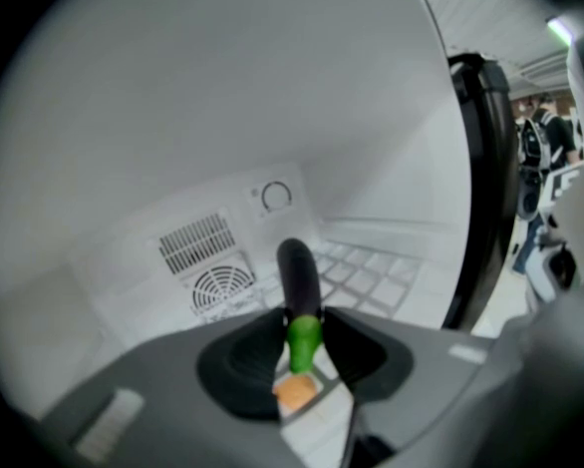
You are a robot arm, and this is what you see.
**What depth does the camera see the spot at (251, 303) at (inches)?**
6.3 in or so.

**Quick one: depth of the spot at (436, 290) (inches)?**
It's about 4.7 in away.

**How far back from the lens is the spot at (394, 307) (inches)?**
Estimated at 3.8 in.

